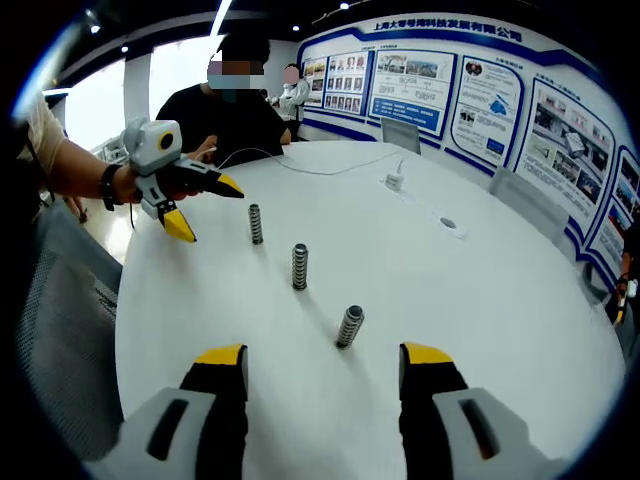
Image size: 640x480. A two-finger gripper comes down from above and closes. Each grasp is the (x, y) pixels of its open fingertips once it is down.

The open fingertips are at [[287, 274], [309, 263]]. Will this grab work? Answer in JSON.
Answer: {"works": true}

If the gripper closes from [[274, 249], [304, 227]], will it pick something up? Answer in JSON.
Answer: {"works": false, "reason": "misses"}

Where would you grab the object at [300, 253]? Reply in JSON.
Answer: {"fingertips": [[281, 266], [318, 272]]}

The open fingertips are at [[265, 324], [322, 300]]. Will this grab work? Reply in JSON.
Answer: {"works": false, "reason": "misses"}

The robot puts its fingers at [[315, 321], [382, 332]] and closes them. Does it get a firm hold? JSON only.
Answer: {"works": true}

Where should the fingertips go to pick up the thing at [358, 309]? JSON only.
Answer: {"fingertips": [[324, 316], [374, 342]]}

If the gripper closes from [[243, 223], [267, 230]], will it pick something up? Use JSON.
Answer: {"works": true}

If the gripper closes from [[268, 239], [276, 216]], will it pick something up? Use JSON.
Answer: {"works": false, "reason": "misses"}

